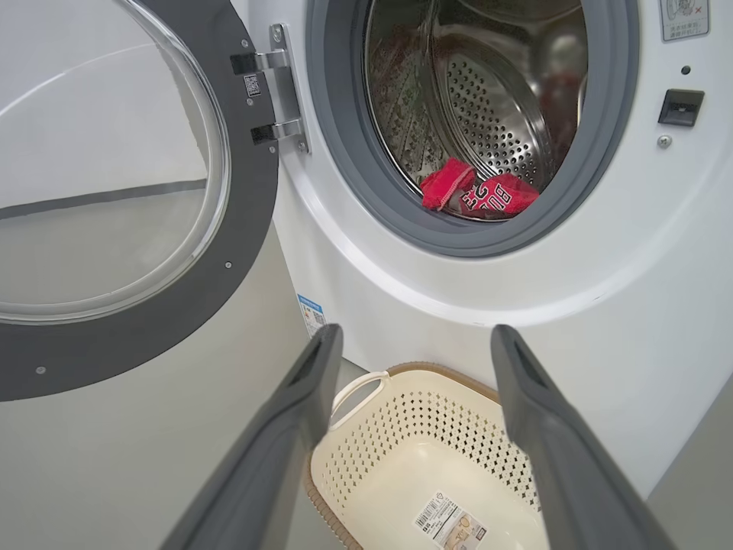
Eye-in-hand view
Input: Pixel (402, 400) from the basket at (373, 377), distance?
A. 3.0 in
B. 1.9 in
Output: A
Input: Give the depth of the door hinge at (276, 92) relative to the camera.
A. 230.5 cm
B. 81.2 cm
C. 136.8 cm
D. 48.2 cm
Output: D
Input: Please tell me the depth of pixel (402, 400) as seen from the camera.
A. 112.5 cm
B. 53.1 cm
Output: B
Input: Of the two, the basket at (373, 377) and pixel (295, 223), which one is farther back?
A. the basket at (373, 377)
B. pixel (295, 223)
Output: B
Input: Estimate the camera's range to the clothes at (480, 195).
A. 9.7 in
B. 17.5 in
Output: B
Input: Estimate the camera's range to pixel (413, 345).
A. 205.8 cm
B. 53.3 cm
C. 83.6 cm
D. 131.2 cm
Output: B
